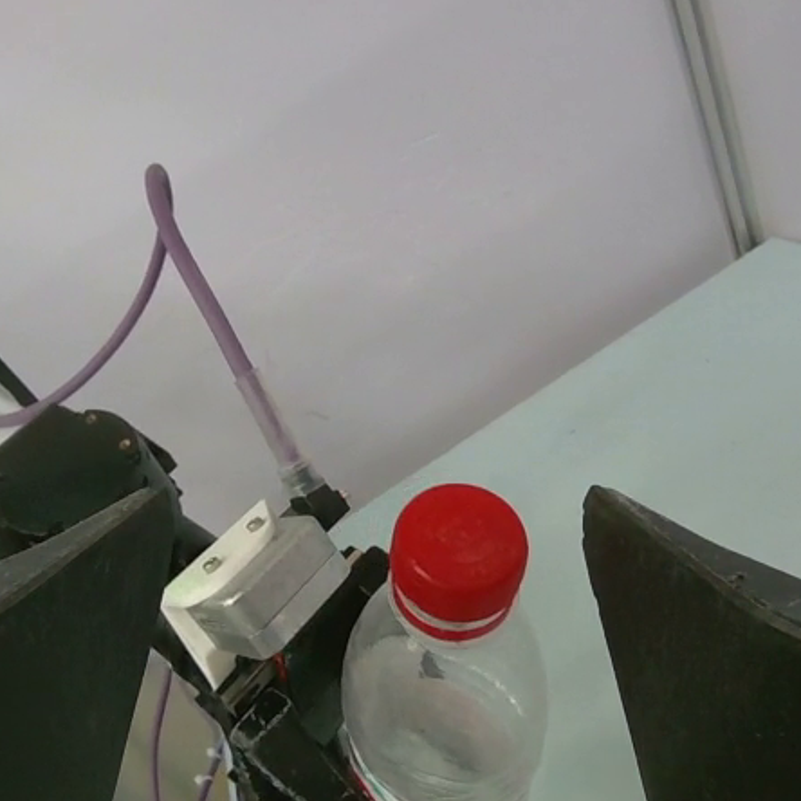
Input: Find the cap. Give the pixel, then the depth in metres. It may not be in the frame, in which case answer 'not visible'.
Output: 459,549, 0.16m
